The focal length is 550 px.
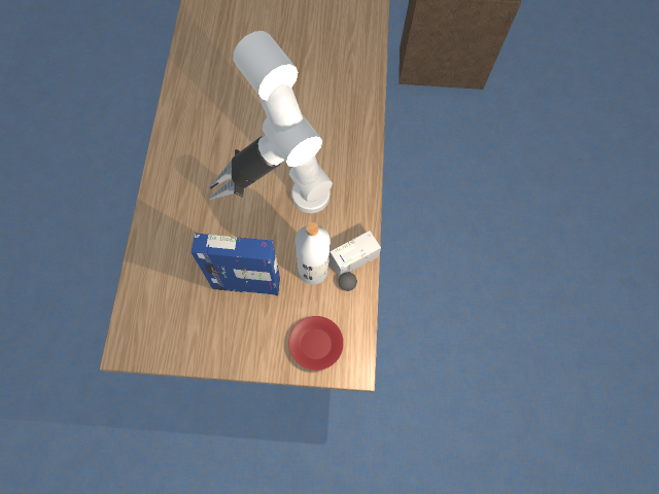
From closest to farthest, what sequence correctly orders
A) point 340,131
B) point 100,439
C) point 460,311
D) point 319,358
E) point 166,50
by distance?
1. point 319,358
2. point 340,131
3. point 100,439
4. point 460,311
5. point 166,50

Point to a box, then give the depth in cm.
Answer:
(354, 253), 155.6 cm

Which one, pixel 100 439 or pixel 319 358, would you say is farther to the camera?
pixel 100 439

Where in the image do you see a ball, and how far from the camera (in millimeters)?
(347,281), 1552 millimeters

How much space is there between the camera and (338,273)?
5.236 ft

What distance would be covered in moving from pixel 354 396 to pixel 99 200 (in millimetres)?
1363

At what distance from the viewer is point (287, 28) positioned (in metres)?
1.950

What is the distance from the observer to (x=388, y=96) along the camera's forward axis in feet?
8.524

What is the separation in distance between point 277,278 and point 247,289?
102 mm

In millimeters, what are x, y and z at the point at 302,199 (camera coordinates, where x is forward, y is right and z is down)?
(1664, -82, -144)

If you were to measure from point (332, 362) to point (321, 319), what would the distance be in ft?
0.405

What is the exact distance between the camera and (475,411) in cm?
208.0

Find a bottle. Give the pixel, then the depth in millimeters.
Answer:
(312, 253), 1380 millimeters

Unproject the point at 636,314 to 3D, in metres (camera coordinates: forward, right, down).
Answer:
(2.233, 1.225, 0.269)

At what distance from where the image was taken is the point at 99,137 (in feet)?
8.152

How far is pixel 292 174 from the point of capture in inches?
62.29

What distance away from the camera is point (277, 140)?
112.4cm

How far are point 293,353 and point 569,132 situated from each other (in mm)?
1776

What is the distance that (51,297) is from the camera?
86.77 inches

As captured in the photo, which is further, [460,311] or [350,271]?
[460,311]
